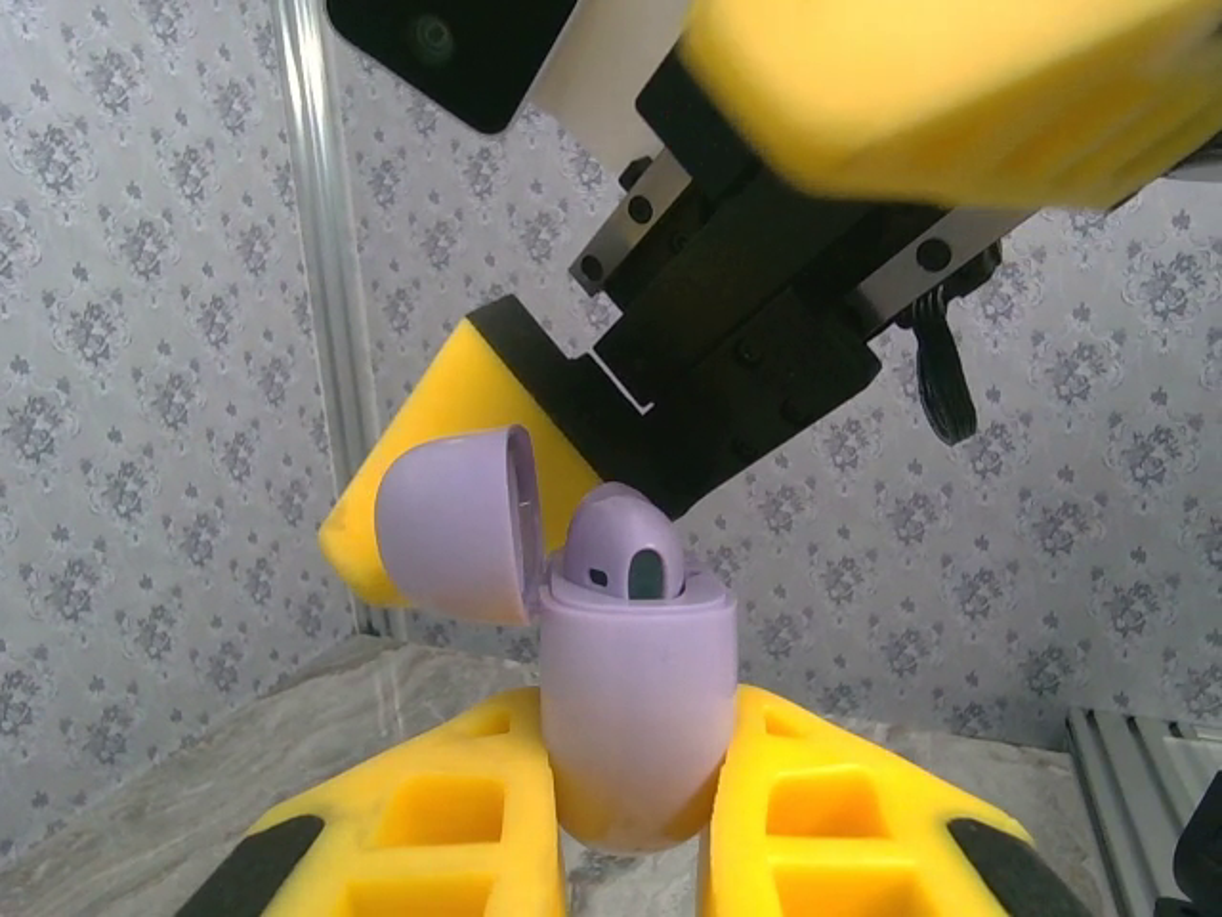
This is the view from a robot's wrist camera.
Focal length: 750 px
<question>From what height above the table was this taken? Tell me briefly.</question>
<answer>The camera is at 38.5 cm.</answer>
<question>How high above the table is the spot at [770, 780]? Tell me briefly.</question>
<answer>Its height is 34.0 cm.</answer>
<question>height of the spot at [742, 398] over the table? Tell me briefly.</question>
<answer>Its height is 35.9 cm.</answer>
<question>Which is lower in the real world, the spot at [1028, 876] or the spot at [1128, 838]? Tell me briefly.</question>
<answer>It's the spot at [1128, 838].</answer>
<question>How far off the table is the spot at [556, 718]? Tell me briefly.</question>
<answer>It's 34.4 cm up.</answer>
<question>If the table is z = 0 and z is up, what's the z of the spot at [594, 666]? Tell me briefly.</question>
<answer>Its height is 35.0 cm.</answer>
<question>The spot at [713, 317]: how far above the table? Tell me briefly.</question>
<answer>Its height is 37.5 cm.</answer>
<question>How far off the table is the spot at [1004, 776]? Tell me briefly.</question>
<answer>It's 0.0 cm up.</answer>
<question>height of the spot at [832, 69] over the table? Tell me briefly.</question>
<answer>It's 39.7 cm up.</answer>
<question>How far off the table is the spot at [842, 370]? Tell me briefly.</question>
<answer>It's 36.5 cm up.</answer>
